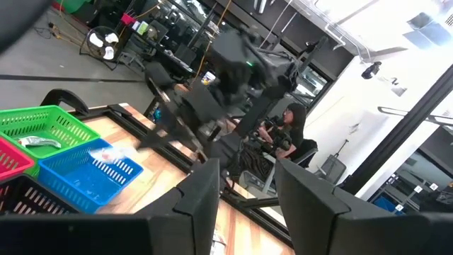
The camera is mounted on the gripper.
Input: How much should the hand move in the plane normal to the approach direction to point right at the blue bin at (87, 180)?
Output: 10.8 in left / 7.1 in down
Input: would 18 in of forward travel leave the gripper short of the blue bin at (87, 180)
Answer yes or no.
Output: no
